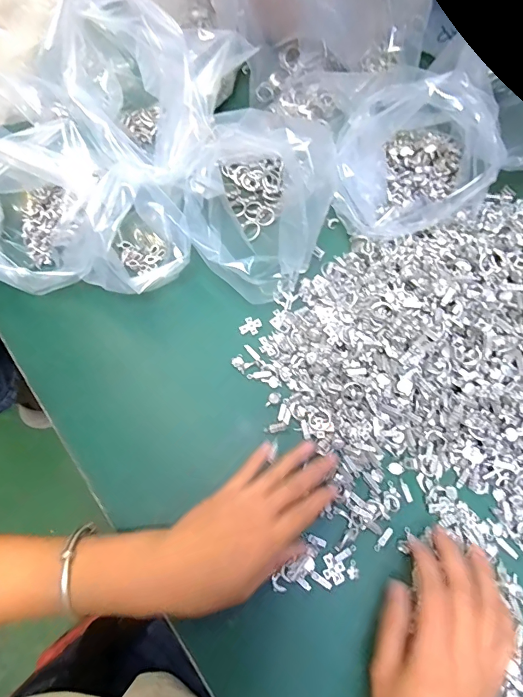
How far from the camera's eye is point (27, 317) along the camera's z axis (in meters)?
0.401

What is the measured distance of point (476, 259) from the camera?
36.2cm

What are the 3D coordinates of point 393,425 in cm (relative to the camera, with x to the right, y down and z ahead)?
(11.4, 6.7, 36.8)

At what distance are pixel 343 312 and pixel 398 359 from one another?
0.063 meters

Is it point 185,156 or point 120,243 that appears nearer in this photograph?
point 185,156

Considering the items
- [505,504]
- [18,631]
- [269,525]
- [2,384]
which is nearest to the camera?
[269,525]

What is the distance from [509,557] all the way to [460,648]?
4.38 inches

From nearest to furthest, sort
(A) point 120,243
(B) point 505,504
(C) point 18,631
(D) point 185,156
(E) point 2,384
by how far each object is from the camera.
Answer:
(B) point 505,504 → (D) point 185,156 → (A) point 120,243 → (E) point 2,384 → (C) point 18,631

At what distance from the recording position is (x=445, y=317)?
0.357m

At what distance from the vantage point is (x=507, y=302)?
343 mm

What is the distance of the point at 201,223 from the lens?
41.2cm

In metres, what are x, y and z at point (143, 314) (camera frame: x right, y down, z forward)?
(-0.115, -0.033, 0.413)

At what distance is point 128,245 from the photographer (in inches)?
16.95

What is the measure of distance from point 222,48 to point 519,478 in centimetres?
46.4

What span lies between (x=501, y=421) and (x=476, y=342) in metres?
0.067

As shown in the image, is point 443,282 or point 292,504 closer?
point 292,504

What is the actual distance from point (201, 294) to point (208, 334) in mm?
43

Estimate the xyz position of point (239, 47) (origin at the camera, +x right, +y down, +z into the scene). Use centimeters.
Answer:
(-2.4, -32.3, 45.4)

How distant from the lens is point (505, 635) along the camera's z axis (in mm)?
270

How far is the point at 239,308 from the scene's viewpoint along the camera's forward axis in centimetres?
40.4

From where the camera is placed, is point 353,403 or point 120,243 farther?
point 120,243

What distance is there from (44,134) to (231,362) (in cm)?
25.9

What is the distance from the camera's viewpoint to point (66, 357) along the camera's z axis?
0.395m
